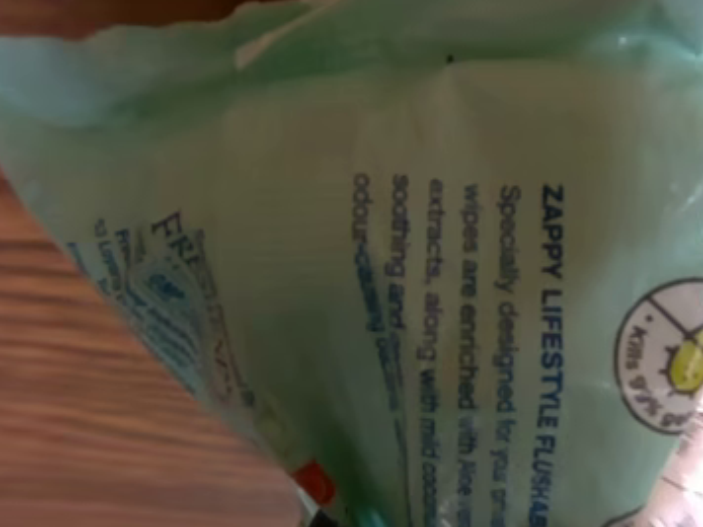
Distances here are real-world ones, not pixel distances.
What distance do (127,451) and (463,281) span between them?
0.367 ft

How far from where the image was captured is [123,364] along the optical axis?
14.4 cm

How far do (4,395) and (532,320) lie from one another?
12.9cm

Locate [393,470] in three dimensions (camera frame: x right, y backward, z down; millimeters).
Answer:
(5, -73, 24)

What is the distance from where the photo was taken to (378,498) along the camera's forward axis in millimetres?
73

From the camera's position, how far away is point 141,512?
16.6cm

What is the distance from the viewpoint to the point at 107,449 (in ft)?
0.516

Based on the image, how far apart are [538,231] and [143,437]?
0.372 feet

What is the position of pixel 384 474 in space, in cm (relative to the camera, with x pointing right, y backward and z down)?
(0.4, -7.3, 2.4)

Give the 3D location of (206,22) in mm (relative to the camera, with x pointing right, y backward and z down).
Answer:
(-22, -106, -38)

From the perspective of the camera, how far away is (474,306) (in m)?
0.075

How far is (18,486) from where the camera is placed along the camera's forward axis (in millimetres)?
169

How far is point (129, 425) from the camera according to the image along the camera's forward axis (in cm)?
15.2

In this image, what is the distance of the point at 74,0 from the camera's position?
10.9 cm

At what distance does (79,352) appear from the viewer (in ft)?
0.473
